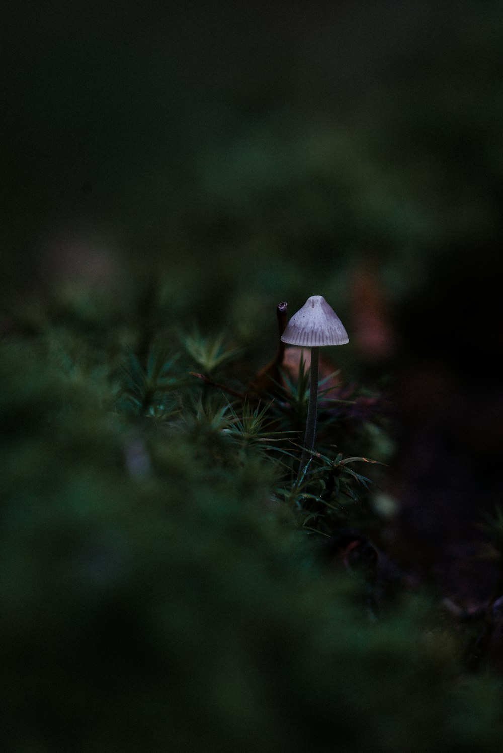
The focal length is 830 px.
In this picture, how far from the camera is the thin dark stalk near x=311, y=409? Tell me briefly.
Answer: About 22.7 cm from the camera.
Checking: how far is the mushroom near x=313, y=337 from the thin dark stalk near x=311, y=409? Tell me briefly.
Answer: That's roughly 2.0 cm.
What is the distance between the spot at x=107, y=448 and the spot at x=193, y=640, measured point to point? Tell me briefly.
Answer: It comes to 4.9 cm.
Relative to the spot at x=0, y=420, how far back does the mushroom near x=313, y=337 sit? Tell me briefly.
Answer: Roughly 3.8 cm.
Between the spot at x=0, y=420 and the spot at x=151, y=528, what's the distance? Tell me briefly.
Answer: Roughly 4.7 cm in a straight line.
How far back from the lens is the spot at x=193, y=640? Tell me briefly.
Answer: Around 15.1 cm.
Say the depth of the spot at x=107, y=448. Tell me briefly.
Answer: Roughly 18.1 cm from the viewpoint.
